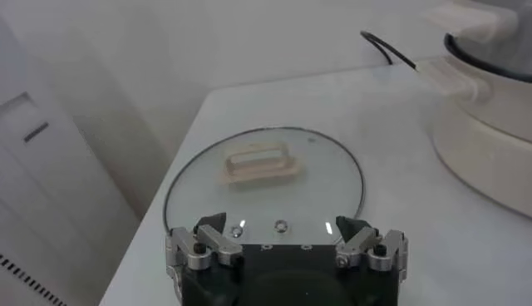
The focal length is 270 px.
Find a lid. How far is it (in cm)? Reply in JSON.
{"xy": [278, 175], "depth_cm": 36.3}
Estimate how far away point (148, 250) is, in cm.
34.0
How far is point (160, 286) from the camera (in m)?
0.30
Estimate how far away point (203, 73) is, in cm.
67.7
